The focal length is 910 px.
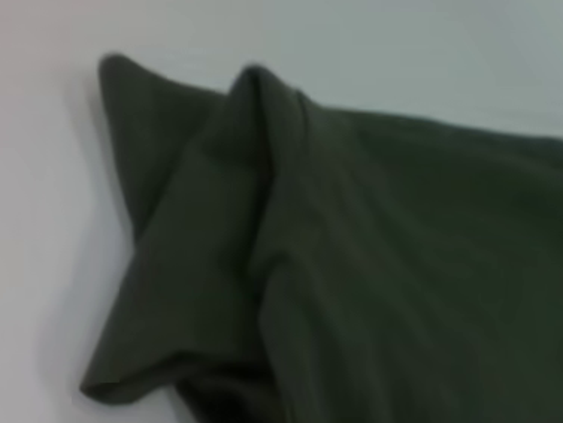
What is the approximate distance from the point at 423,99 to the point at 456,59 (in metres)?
0.048

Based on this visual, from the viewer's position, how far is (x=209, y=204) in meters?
0.280

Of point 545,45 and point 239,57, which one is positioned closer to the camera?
point 239,57

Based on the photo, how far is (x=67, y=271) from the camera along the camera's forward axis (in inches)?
9.90

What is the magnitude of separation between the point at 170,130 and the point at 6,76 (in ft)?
0.170

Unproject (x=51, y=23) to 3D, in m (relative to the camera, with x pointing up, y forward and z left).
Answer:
(0.064, 0.323, 0.078)

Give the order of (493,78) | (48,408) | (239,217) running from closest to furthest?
(48,408)
(239,217)
(493,78)

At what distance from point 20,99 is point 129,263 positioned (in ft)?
0.225

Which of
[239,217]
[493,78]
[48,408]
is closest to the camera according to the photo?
[48,408]

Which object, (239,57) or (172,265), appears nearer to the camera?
(172,265)

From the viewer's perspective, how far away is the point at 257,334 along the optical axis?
0.832 feet

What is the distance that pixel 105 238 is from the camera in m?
0.265

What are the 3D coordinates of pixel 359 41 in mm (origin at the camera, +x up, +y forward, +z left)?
(74, 399, -34)

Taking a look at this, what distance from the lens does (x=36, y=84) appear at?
0.299 metres

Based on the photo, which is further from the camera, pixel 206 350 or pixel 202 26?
pixel 202 26

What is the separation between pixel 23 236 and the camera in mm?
254

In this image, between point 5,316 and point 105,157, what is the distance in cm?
7.0

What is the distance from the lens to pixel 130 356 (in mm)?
233

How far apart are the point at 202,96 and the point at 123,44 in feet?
0.122

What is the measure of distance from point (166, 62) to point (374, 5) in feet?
0.435

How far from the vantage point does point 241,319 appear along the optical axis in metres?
0.255

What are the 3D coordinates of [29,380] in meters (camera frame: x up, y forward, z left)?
(-0.041, 0.224, 0.061)

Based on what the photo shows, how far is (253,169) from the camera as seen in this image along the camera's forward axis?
0.297 m
